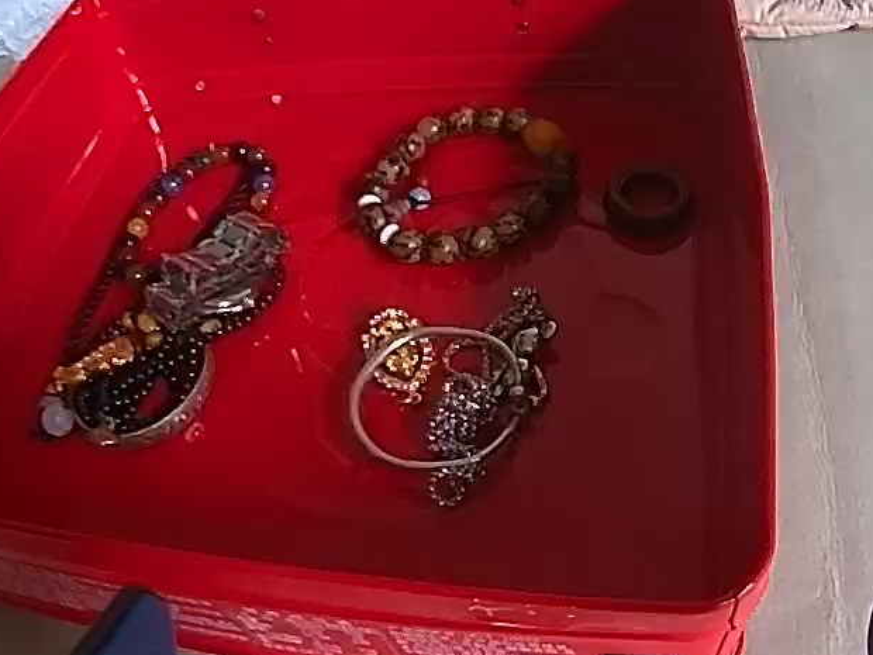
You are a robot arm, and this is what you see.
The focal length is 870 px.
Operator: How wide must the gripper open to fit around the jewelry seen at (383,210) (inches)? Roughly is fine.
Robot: 3 inches
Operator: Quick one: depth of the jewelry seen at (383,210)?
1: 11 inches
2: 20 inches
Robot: 1
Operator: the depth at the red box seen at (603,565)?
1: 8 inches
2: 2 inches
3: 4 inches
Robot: 1
